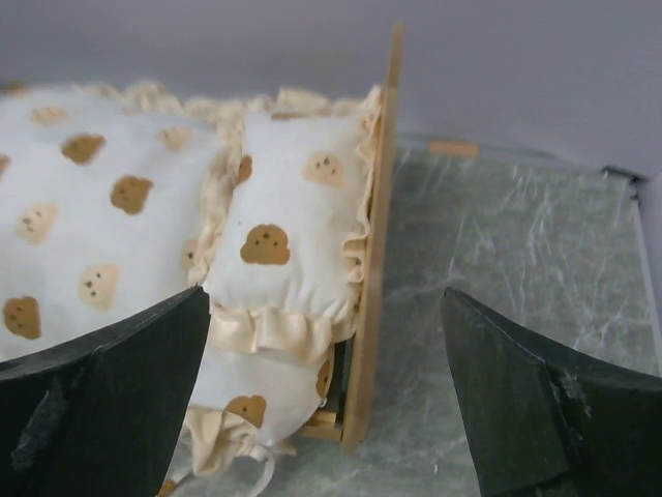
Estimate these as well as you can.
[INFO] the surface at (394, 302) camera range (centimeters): 51.7
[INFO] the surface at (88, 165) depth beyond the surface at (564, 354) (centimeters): 28.5
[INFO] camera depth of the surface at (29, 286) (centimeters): 34.1
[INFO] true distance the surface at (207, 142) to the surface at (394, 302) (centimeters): 29.0
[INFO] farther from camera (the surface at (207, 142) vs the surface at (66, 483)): surface at (207, 142)
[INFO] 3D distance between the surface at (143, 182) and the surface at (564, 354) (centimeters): 36.8
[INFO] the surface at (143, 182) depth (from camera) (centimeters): 36.6
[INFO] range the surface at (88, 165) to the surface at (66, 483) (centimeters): 36.6
